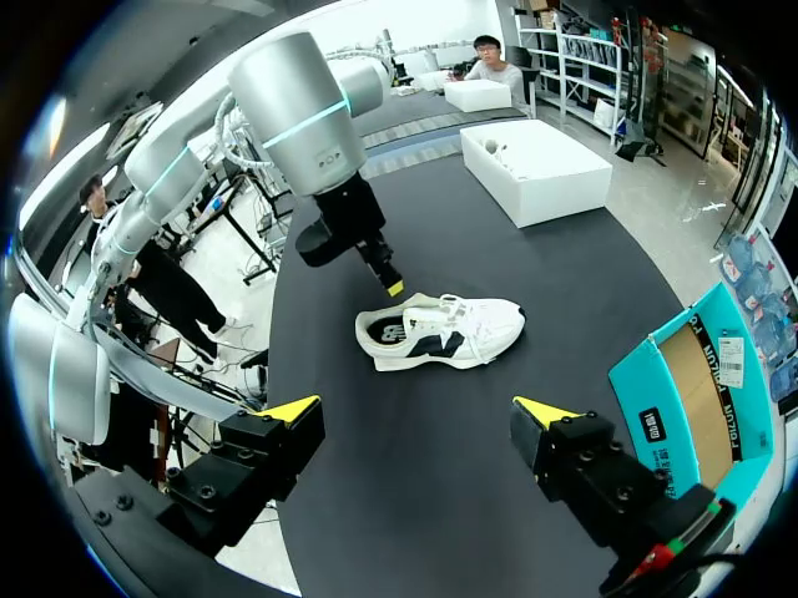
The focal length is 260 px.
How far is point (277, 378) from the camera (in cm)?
52.2
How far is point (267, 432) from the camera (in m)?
0.067
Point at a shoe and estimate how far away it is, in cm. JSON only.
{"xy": [453, 330], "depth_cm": 41.0}
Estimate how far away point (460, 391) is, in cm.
42.7
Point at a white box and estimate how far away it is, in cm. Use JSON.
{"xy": [544, 177], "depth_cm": 47.5}
